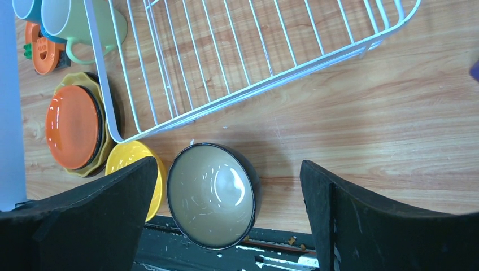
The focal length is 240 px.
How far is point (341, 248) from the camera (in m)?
0.09
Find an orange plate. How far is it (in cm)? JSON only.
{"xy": [72, 125], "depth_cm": 44.8}
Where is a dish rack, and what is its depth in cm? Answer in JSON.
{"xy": [268, 42], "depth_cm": 30.9}
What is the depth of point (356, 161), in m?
0.27
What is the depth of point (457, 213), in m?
0.23
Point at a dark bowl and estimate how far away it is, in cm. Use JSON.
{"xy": [213, 192], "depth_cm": 33.6}
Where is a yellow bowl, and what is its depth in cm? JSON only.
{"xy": [130, 152], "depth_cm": 37.3}
